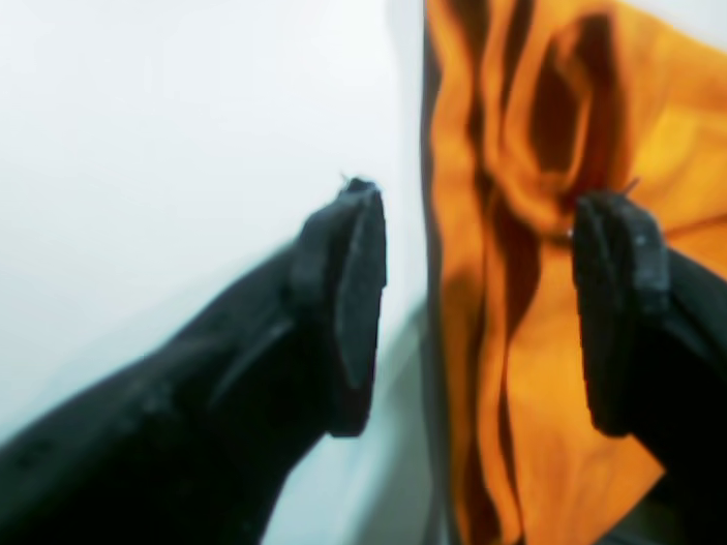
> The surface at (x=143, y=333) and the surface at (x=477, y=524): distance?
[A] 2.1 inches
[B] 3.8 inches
B
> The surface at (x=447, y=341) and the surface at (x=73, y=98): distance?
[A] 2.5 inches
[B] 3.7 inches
B
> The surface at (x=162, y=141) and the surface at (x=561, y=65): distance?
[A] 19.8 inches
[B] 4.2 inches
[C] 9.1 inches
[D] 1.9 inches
B
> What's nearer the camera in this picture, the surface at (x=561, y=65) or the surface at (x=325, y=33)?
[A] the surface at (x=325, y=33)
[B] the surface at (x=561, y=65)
A
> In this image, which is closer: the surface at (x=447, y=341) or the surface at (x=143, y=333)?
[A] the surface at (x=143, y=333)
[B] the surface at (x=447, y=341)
A
